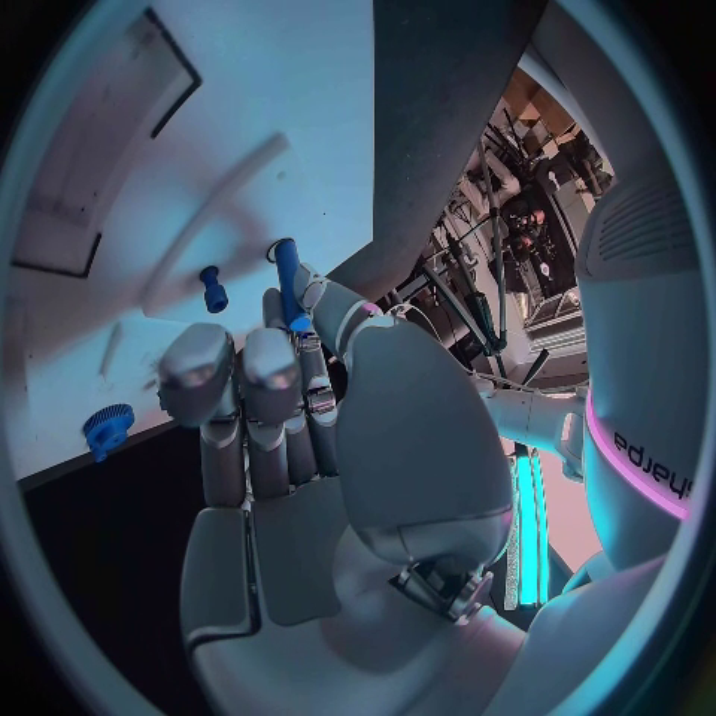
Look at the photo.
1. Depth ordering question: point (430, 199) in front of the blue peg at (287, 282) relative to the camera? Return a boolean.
False
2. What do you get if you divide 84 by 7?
84 divided by 7 is 12.
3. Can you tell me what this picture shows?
A grey robotic hand is holding a blue peg-like part at a pale work surface, with other blue parts nearby and a cluttered room in the background.
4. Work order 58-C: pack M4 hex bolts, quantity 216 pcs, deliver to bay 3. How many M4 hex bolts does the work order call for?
216 pcs
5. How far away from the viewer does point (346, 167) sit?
10.6 centimetres
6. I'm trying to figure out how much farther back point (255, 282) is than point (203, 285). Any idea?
3.9 centimetres
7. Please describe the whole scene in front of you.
My grey jointed hand reaches over a pale, bluish-lit table and holds a blue cylindrical part, with another blue peg and a blue gear-like part also on the table. To the right is a light-coloured robot body with a glowing pink band and dark lettering. Behind the table is a cluttered area with dark stands, cables and equipment.
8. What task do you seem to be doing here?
I seem to be handling small blue parts on a work surface, perhaps for an assembly task.
